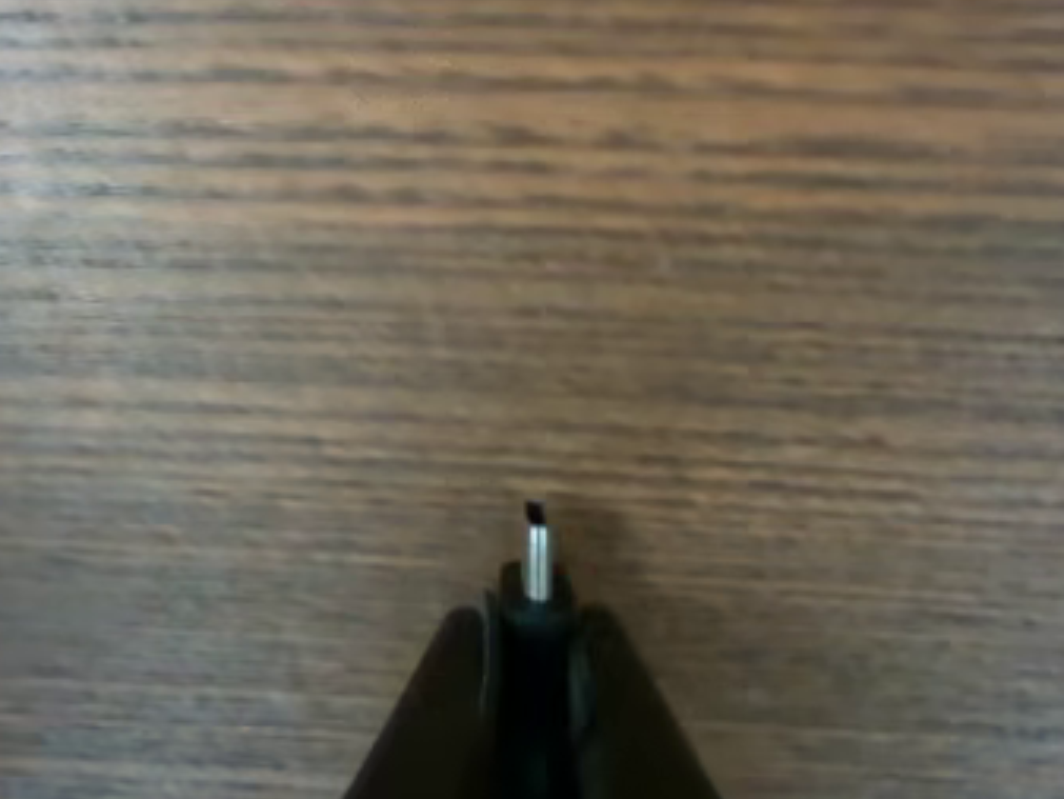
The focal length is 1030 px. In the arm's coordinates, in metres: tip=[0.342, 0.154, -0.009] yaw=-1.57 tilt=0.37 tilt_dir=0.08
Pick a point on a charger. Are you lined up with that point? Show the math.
Charger: at (532, 566)
Where the gripper would land: (535, 636)
Offset right in the picture ≈ 0.000 m
Offset up in the picture ≈ 0.009 m
Picture right, in the arm's axes = (cos(yaw), sin(yaw)) = (cos(-1.57), sin(-1.57)) = (0.001, -1.000)
Picture up, in the arm's axes = (-sin(yaw), cos(yaw)) = (1.000, 0.001)
Move = offset right * picture right + offset up * picture up = 0.000 * (0.001, -1.000) + 0.009 * (1.000, 0.001) = (0.009, 0.000) m
Goal = tip + move = (0.342, 0.154) + (0.009, 0.000) = (0.351, 0.154) m
Length of the move = sqrt(0.009^2 + 0.000^2) = 0.009 m
Lined up (within 0.02 m)? 0.009 < 0.02, so yes
